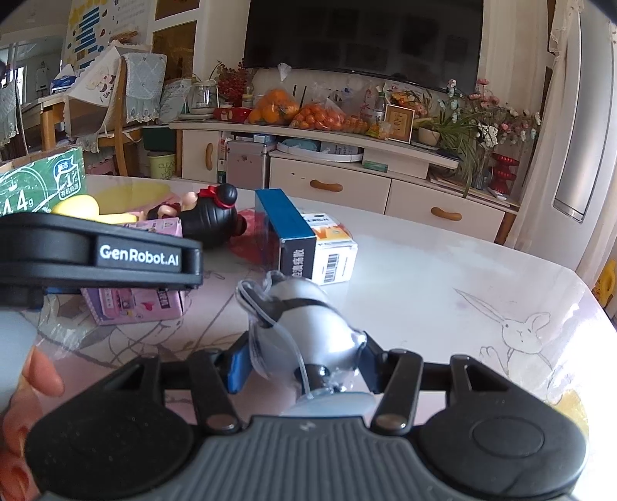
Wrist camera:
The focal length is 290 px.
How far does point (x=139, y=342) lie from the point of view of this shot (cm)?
15.0
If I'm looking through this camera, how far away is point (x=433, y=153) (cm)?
97.0
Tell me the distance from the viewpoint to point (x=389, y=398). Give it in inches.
2.5
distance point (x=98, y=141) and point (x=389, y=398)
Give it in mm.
1742
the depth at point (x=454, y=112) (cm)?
99.6
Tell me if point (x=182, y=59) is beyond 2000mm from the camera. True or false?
False
